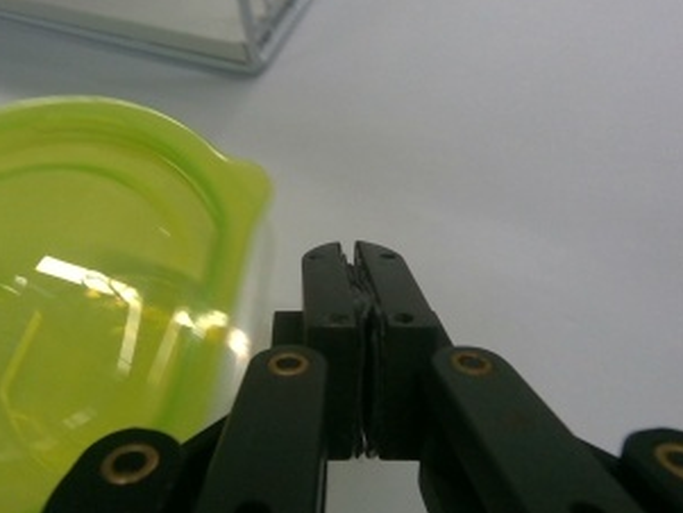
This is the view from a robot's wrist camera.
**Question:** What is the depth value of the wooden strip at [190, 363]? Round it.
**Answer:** I'd need a view that shows the wooden strip, and this one doesn't.

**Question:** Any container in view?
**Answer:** yes

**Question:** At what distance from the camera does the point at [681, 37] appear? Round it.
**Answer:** 21 centimeters

